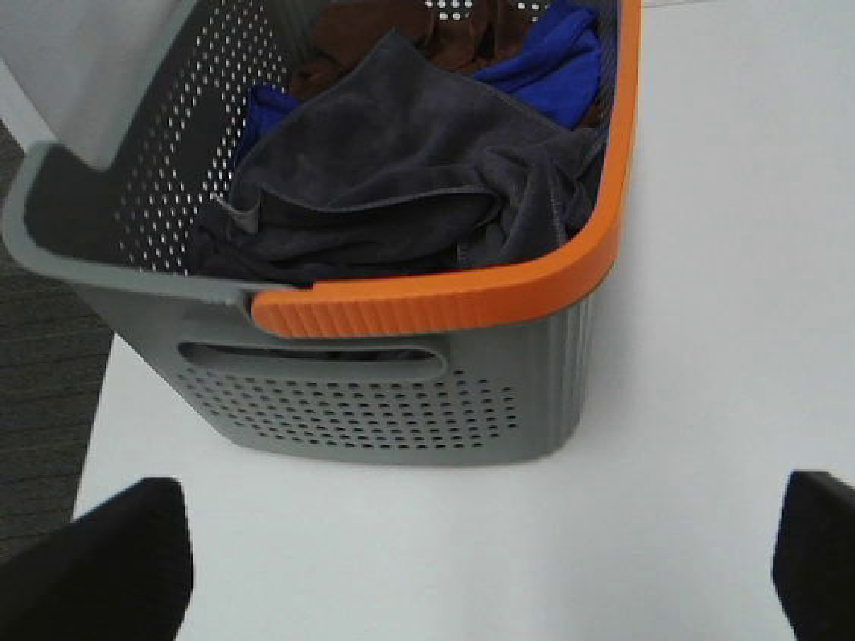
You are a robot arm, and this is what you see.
end effector approach distance the basket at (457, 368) - 20.6 cm.
the basket lateral displacement from the jaws - 0.8 cm left.
